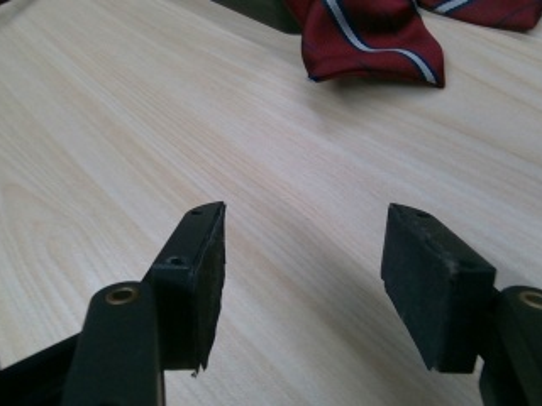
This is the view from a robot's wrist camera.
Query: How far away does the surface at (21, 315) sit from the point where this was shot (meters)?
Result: I'd estimate 0.168 meters.
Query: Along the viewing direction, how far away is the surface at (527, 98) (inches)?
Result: About 5.9 inches.
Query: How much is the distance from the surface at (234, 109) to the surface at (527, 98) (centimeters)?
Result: About 12.8 centimeters apart.
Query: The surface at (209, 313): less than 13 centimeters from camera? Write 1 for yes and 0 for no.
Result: 1
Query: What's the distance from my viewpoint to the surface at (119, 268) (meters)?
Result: The camera is 0.165 meters from the surface at (119, 268).
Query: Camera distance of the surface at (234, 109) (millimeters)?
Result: 184 millimeters.
